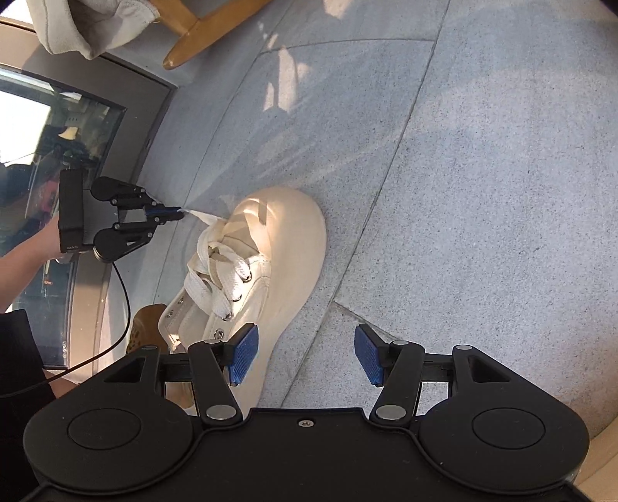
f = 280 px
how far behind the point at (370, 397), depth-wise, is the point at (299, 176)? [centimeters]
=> about 7.9 centimeters
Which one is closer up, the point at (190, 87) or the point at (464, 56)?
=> the point at (464, 56)
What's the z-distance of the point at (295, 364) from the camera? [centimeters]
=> about 25.8 centimeters
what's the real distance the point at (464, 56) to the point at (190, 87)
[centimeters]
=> about 55.3 centimeters
